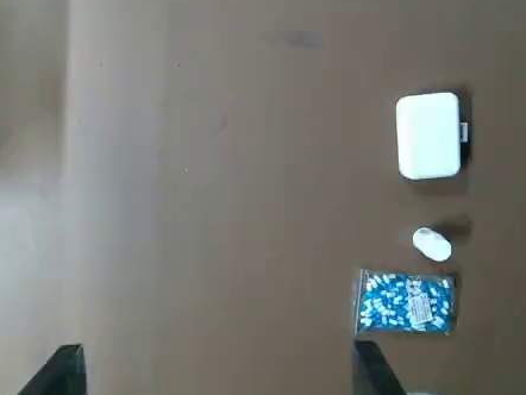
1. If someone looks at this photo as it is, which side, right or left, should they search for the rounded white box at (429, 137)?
right
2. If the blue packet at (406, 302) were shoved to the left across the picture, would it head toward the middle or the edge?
the middle
